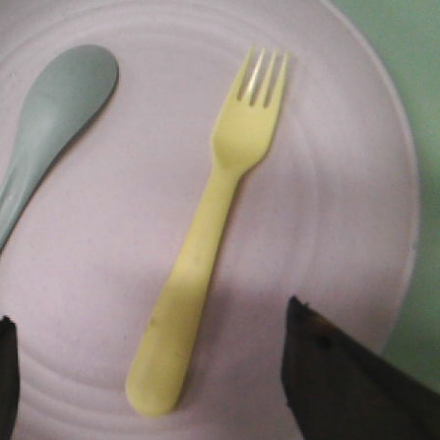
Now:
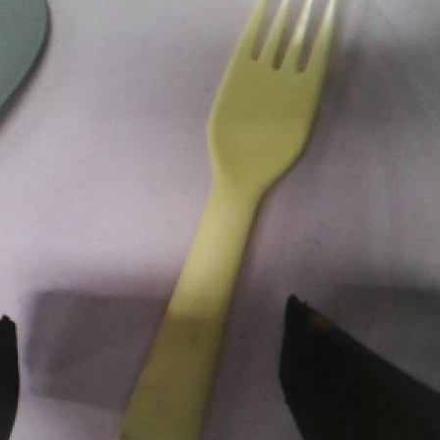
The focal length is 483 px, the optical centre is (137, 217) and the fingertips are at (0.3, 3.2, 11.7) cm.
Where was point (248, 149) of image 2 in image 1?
[233, 150]
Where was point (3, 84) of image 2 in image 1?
[90, 108]
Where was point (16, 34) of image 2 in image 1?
[99, 79]
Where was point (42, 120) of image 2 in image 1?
[110, 131]
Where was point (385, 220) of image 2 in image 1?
[313, 209]
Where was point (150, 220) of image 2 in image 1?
[173, 193]
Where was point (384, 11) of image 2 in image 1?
[314, 76]
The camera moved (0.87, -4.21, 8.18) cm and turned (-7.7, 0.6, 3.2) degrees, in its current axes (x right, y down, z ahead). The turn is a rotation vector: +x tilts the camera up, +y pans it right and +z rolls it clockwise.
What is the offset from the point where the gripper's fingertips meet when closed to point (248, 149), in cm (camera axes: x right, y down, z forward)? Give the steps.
Match in image 1: (233, 150)
Lens distortion: small
Without the rotation = (233, 150) rotated by (7.7, -0.6, -3.2) degrees = (225, 77)
Disparity in y = 77 - 149 = -72 px
Pixels from centre = 77 - 217 = -140 px
Depth = (focal length * move down - pixels from centre * move ahead) / disparity = (483 * (-4.21) - (-140) * 8.18) / (-72) = (-2033.43 - (-1145.2)) / (-72) = -888.23 / (-72) = 12.3 cm
Right of the camera = (x - centre x) * depth / focal length = (248 - 137) * 12.3 / 483 = 2.8 cm
Down from the camera = (y - centre y) * depth / focal length = (149 - 217) * 12.3 / 483 = -1.7 cm
Offset = (right, down, depth) - fingertips = (2.8, -1.7, 12.3) - (0.3, 3.2, 11.7) = (2.5, -4.9, 0.6) cm
If I closed now, would that point be between the fingertips? no
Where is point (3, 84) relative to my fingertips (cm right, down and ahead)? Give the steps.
Match in image 1: (90, 108)
Lens distortion: small
Without the rotation = (90, 108) rotated by (7.7, -0.6, -3.2) degrees = (75, 40)
Disparity in x = 75 - 3 = 72 px
Pixels from centre = 75 - 137 = -62 px
Depth = (focal length * move right - pixels from centre * move ahead) / disparity = (483 * 0.87 - (-62) * 8.18) / 72 = (420.21 - (-507.16)) / 72 = 927.37 / 72 = 12.9 cm
Right of the camera = (x - centre x) * depth / focal length = (3 - 137) * 12.9 / 483 = -3.6 cm
Down from the camera = (y - centre y) * depth / focal length = (84 - 217) * 12.9 / 483 = -3.6 cm
Offset = (right, down, depth) - fingertips = (-3.6, -3.6, 12.9) - (0.3, 3.2, 11.7) = (-3.9, -6.8, 1.2) cm
If I closed now, would that point be between the fingertips? no
